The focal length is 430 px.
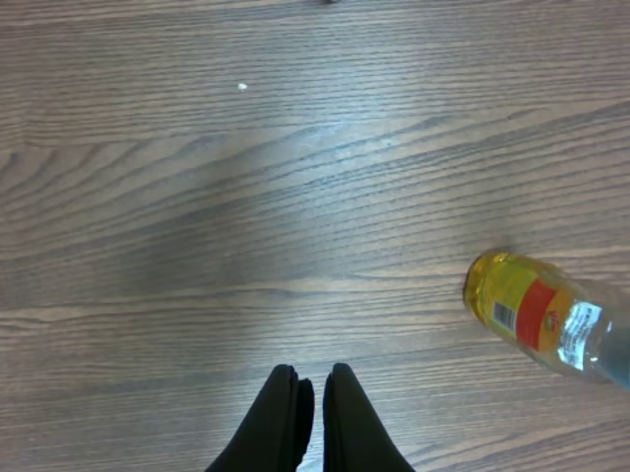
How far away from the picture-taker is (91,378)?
34.3cm

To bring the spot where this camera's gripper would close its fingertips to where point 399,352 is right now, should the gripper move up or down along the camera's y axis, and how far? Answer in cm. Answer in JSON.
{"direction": "down", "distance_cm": 6.5}

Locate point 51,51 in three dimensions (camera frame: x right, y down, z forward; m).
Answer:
(-0.194, -0.136, 0.306)

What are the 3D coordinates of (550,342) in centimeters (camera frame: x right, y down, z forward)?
(13.9, 6.3, 25.3)

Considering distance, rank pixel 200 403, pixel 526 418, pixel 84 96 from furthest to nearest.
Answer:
pixel 526 418, pixel 200 403, pixel 84 96

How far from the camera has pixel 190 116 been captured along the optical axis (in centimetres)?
32.2

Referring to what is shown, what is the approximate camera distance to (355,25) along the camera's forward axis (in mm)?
324

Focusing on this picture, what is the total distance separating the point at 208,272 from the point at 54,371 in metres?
0.151

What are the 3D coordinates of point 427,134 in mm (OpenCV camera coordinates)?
(89, -81, 341)

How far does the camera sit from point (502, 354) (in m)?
0.374

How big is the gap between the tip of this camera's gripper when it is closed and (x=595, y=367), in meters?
0.205

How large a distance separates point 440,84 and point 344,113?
0.259ft

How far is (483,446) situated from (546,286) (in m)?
0.194

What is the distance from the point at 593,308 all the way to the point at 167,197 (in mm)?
292

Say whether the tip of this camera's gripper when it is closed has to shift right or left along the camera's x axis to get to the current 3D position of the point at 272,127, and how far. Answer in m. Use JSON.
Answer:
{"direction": "left", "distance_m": 0.029}

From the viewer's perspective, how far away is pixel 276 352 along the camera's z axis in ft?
1.165

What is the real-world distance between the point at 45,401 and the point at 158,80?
0.906 feet

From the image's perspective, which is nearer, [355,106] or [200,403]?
[355,106]

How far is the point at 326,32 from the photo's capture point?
323mm

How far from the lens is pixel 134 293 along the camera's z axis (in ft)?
1.104

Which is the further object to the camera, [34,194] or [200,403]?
[200,403]

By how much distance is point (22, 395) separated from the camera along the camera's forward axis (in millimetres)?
340

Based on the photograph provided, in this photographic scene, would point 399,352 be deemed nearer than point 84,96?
No

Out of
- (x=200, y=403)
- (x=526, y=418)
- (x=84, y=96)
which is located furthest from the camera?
(x=526, y=418)

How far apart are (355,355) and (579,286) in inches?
6.96

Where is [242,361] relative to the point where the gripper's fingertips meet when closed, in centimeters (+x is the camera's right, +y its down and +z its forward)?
(-5.7, 7.1, 25.8)

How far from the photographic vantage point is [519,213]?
357 mm
